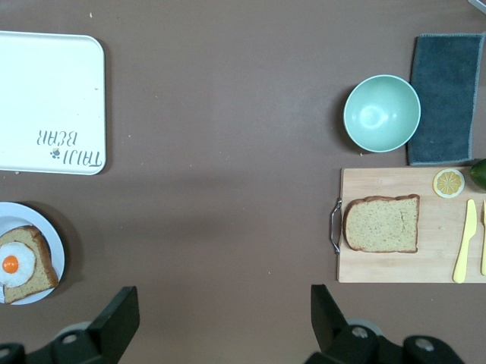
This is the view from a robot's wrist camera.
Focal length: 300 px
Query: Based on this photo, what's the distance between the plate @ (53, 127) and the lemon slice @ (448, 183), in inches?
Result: 30.9 in
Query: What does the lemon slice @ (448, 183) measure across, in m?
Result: 0.059 m
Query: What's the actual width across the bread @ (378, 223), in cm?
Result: 14.2 cm
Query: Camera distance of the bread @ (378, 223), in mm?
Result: 566 mm
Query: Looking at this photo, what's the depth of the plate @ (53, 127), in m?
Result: 0.584 m
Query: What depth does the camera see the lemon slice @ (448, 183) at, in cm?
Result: 56.3 cm
